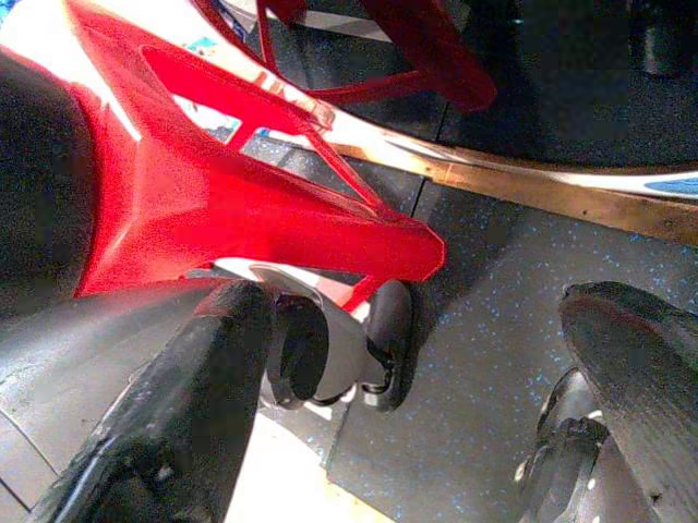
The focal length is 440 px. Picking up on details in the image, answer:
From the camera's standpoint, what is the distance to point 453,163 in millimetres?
652

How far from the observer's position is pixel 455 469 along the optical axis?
60.4 cm

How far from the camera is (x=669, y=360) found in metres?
0.065

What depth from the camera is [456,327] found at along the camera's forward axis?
24.02 inches

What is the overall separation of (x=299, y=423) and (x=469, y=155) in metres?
0.500

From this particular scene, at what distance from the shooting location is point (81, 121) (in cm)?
31.3

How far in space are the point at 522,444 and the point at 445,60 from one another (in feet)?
1.565

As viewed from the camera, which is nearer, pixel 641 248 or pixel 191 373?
pixel 191 373

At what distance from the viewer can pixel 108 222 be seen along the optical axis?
0.303 m

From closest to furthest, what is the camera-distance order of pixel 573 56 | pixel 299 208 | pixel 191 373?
pixel 191 373
pixel 299 208
pixel 573 56

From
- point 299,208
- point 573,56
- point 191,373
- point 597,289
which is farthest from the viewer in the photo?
point 573,56

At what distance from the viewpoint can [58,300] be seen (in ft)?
0.956

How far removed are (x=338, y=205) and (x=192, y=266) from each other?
165 mm

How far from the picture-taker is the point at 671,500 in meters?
0.065

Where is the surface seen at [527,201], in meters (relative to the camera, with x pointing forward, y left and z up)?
(0.597, -0.235, 0.066)

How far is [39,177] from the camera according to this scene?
0.885ft

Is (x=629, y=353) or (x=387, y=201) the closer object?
(x=629, y=353)

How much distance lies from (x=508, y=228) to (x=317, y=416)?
41.6 centimetres

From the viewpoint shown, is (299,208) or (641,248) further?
(641,248)

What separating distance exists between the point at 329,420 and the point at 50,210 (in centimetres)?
53.8

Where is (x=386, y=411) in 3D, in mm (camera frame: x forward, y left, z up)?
(635, -48, -233)

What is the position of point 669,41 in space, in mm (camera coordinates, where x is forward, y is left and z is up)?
(480, -340, 224)

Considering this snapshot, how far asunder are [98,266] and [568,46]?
0.550 meters
